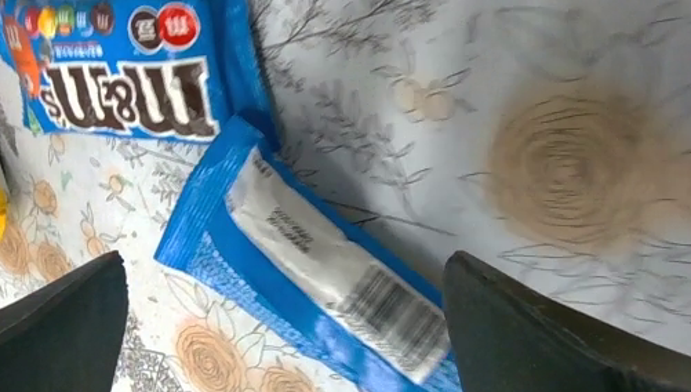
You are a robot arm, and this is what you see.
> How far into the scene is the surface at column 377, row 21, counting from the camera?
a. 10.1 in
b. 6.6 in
b. 6.6 in
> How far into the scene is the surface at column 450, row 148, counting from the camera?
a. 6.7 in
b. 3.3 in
a. 6.7 in
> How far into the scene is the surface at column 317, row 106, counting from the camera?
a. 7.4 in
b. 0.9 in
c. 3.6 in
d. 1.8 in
a. 7.4 in
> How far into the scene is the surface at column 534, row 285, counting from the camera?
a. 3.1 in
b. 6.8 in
b. 6.8 in
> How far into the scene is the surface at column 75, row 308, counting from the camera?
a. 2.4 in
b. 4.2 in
b. 4.2 in
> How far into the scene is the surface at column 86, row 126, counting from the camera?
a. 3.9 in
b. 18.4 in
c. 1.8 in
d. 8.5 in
d. 8.5 in
